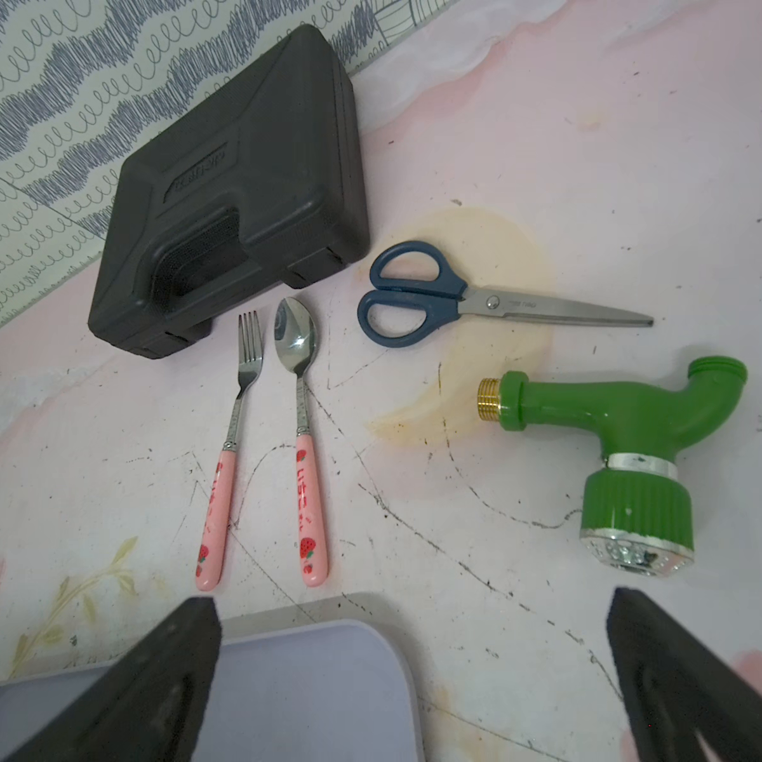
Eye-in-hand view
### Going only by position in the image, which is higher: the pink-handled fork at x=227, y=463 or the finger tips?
the pink-handled fork at x=227, y=463

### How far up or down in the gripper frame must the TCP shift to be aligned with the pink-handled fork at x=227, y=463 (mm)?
94 millimetres down

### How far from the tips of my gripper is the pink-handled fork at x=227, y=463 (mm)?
approx. 235 millimetres

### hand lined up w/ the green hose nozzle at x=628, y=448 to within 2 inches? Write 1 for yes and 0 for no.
0

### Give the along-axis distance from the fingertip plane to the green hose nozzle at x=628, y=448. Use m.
approx. 0.077 metres

